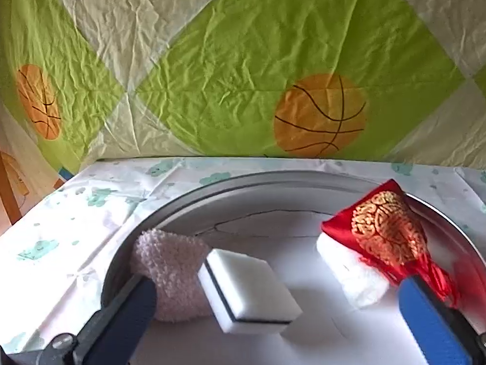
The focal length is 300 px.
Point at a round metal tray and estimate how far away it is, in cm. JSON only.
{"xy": [285, 178], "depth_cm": 30.6}
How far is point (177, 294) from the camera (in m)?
0.188
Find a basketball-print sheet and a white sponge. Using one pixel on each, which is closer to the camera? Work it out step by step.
Basketball-print sheet: at (285, 27), depth ≈ 37.6 cm
White sponge: at (251, 294), depth ≈ 18.0 cm
Compare the depths: 18.0 < 37.6
Closer: white sponge
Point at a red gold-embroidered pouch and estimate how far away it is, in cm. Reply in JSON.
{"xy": [388, 234], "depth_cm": 21.7}
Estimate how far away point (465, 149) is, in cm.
46.6
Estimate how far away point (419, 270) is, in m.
0.206
